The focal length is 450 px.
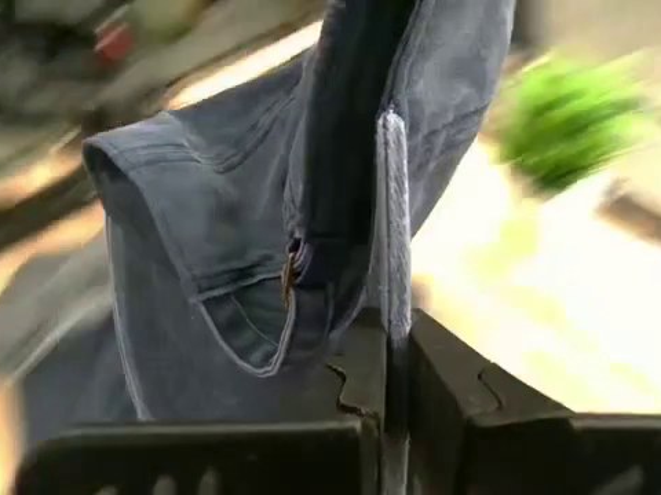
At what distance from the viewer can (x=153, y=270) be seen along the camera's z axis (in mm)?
186

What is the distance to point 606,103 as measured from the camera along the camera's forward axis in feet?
1.108

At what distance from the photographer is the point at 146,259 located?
0.186 m

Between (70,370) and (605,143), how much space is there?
49.9 cm

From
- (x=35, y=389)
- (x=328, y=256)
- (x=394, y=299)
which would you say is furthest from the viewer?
(x=35, y=389)

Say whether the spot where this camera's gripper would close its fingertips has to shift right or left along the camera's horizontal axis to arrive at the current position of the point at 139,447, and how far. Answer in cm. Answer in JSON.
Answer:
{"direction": "left", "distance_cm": 3.1}

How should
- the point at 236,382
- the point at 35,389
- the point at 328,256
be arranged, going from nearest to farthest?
1. the point at 328,256
2. the point at 236,382
3. the point at 35,389

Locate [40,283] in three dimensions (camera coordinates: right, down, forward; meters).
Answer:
(-0.299, 0.038, 0.474)

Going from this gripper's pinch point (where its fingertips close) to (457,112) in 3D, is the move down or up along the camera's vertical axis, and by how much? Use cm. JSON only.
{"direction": "up", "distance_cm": 5.7}

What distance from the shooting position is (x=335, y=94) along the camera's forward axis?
0.113 metres

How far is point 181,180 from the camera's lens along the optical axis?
185 mm

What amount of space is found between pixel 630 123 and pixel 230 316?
35.9 cm

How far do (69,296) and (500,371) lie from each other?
0.479 meters

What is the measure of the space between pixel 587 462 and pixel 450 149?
4.27 inches

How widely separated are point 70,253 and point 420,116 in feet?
1.674

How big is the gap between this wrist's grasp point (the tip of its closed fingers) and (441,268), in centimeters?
33.2

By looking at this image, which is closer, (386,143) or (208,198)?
(386,143)

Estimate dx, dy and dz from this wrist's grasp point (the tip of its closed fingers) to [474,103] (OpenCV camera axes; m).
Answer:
(0.026, -0.061, 0.020)

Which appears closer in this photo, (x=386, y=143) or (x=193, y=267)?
(x=386, y=143)

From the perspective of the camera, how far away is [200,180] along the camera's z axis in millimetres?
187

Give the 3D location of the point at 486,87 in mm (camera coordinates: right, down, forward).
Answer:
(46, -48, 130)

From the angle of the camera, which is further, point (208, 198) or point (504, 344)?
point (504, 344)

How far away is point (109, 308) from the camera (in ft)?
1.433

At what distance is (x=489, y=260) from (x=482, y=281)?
25 millimetres

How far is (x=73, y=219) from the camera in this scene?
0.619 metres

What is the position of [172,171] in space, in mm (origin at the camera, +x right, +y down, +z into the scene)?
(-64, -31, 185)

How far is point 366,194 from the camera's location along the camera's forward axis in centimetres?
12.1
